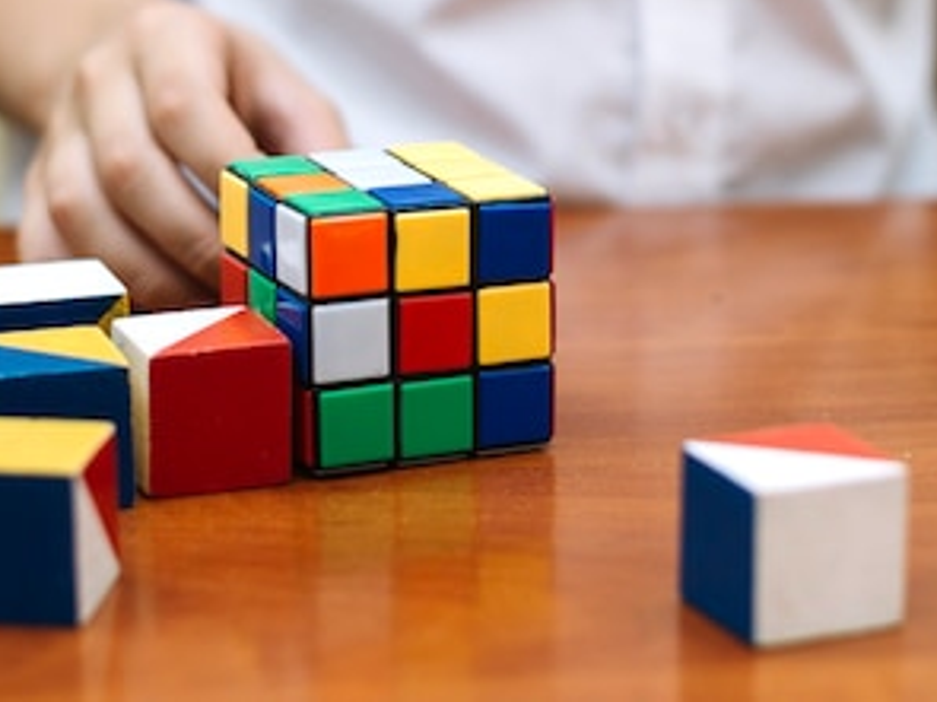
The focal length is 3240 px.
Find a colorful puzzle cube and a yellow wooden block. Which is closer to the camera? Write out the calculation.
Colorful puzzle cube: pixel (398, 300), depth ~ 69.6 cm
Yellow wooden block: pixel (17, 446), depth ~ 63.2 cm
Comparison: 63.2 < 69.6
Answer: yellow wooden block
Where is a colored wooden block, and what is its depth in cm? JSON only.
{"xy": [792, 535], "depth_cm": 61.3}
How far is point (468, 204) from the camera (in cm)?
70.2
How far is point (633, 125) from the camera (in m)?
1.039
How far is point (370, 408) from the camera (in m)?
0.695
